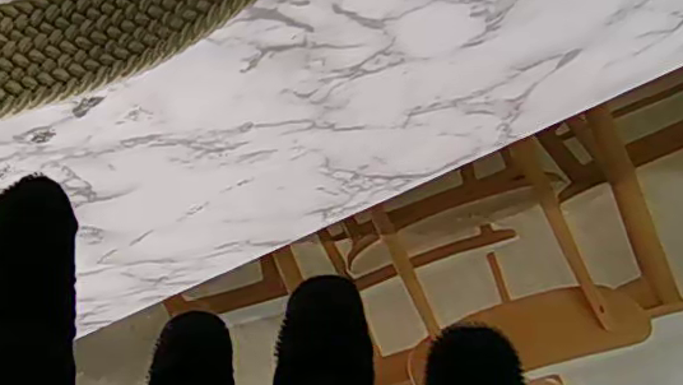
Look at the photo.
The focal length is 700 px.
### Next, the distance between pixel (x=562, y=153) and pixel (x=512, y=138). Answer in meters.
~0.215 meters

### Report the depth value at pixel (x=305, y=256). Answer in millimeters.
~671 millimeters

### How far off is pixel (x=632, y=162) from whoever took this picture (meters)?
~0.644 meters

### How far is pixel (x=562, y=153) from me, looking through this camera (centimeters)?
~65.4 centimeters

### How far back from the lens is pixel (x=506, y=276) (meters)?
~0.633 meters

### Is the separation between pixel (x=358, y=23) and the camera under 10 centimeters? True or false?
false

